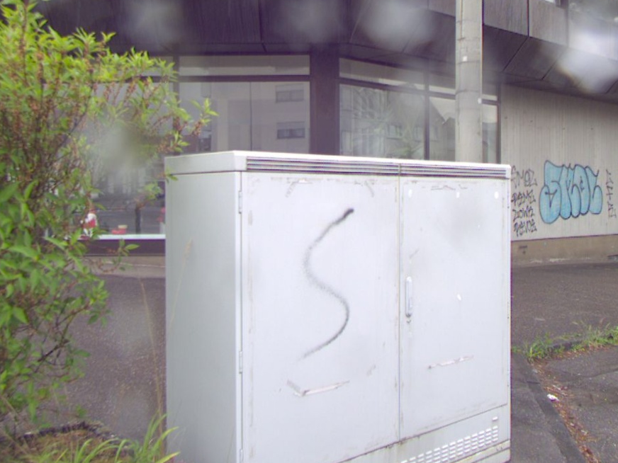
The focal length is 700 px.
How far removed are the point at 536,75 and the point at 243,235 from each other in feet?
37.1

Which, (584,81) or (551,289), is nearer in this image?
(551,289)

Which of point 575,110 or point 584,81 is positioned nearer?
point 584,81

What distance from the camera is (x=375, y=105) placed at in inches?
448

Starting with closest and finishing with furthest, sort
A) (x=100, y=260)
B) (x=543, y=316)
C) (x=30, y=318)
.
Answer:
(x=100, y=260), (x=30, y=318), (x=543, y=316)

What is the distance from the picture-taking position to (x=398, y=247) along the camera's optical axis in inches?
123

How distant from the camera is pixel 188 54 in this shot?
1086 cm

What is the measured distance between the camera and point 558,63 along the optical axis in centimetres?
1263

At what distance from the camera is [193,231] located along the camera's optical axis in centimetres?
277

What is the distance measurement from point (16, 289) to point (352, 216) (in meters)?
6.37

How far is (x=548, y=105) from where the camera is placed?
14.5 metres

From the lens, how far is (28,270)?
240cm

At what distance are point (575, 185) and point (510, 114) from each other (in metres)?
2.77

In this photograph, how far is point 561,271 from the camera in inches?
494

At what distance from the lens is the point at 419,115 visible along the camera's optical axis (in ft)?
39.1

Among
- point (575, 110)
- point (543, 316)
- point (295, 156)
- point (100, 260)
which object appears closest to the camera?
point (100, 260)

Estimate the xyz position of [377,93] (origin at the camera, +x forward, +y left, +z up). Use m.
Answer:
(11.21, -1.09, 2.14)

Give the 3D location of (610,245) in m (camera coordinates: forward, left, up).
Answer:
(16.31, -6.93, -0.30)

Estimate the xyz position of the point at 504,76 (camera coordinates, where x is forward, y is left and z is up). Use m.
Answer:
(12.92, -3.59, 2.76)

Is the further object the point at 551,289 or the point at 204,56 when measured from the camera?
the point at 204,56

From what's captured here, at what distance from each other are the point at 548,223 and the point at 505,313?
6.96 metres

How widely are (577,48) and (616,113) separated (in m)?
4.63

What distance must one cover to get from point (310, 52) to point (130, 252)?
7814 millimetres
